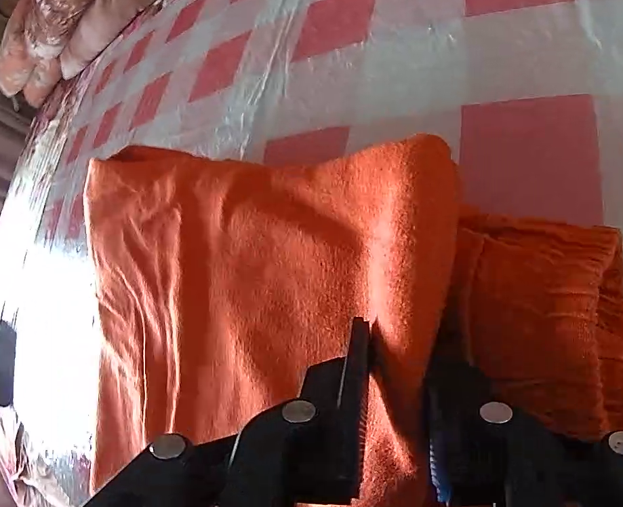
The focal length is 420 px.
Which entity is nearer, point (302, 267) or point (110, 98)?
point (302, 267)

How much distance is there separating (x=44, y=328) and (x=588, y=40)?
1.879 feet

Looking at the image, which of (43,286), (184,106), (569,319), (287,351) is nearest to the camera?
(569,319)

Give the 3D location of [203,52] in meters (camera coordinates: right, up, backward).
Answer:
(-0.104, 0.176, -0.338)

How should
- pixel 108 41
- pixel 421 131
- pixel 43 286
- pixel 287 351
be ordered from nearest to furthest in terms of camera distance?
pixel 287 351
pixel 421 131
pixel 43 286
pixel 108 41

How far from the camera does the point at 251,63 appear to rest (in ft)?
0.92

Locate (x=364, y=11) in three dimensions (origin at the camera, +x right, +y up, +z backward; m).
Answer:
(0.027, 0.146, -0.224)

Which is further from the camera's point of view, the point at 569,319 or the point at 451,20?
the point at 451,20

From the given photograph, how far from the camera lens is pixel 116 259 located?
0.782ft

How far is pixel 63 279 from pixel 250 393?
364 millimetres

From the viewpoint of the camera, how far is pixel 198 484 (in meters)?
0.07

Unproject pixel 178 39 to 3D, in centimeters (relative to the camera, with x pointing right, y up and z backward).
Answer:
(-14.9, 22.0, -38.8)

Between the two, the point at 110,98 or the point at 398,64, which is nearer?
the point at 398,64

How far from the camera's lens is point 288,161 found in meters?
0.22

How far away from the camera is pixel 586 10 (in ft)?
0.45

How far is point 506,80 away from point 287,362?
0.486 feet

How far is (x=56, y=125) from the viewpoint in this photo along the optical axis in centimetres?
126.2

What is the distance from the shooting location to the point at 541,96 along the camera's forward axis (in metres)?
0.14

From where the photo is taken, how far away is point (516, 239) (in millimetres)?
117

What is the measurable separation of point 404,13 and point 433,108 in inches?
2.93

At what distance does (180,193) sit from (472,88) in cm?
14.9

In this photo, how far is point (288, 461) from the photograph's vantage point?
2.73 inches

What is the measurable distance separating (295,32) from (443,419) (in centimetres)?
26.3
